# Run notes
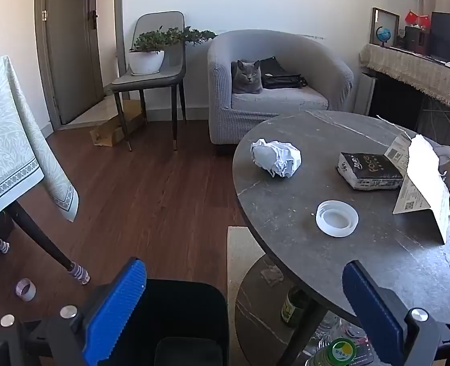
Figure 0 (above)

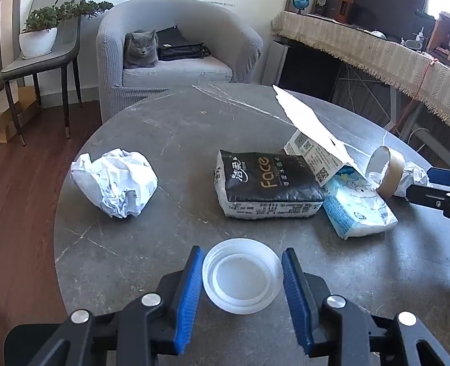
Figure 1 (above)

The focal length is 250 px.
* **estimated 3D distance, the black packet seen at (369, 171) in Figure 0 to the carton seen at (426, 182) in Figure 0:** 7.6 centimetres
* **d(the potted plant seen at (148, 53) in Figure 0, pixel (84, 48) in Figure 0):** 150.9 centimetres
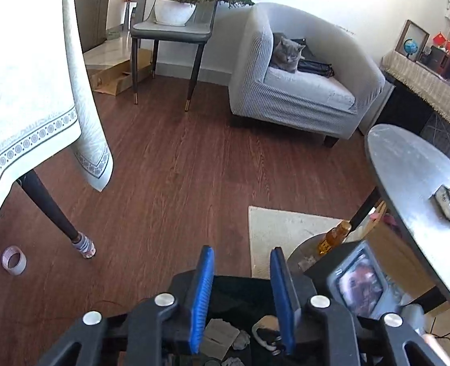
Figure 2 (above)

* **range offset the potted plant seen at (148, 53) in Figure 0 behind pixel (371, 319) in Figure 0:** 114.4 centimetres
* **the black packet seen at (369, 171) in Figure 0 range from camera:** 25.4 centimetres
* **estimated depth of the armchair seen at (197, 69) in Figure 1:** 98.2 centimetres
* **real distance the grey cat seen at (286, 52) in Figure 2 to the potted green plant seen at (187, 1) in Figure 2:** 55.1 centimetres
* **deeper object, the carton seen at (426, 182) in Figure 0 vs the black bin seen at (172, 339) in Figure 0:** The black bin
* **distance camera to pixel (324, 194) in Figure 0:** 25.2 centimetres
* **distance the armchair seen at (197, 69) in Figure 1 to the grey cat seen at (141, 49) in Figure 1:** 26.3 centimetres
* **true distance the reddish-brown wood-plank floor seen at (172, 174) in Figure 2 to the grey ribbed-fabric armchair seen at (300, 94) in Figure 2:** 67.4 centimetres
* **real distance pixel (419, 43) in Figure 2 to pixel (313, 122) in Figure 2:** 128.0 centimetres
